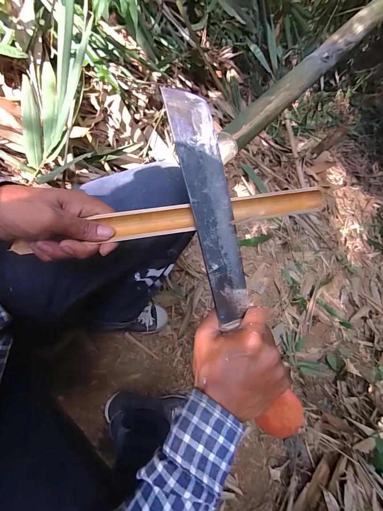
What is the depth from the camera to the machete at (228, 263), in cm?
29.3
